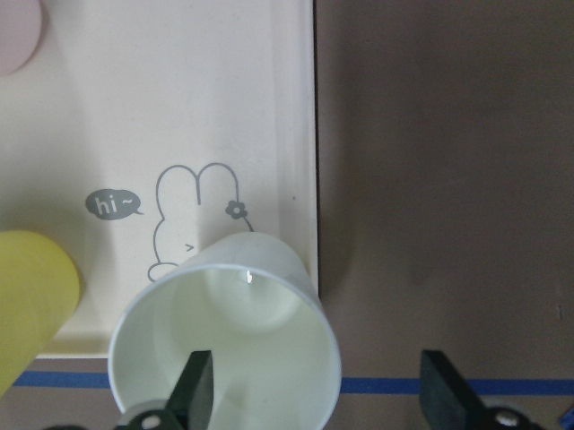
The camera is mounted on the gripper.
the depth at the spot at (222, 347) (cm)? 20.8 centimeters
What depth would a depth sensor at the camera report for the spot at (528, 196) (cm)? 20.6 centimeters
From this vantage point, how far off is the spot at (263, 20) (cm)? 19.0 centimeters
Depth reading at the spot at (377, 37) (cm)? 19.2 centimeters
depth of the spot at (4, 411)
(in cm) 24.2 centimeters
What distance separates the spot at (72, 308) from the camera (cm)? 21.3 centimeters
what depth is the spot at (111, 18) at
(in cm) 19.2 centimeters
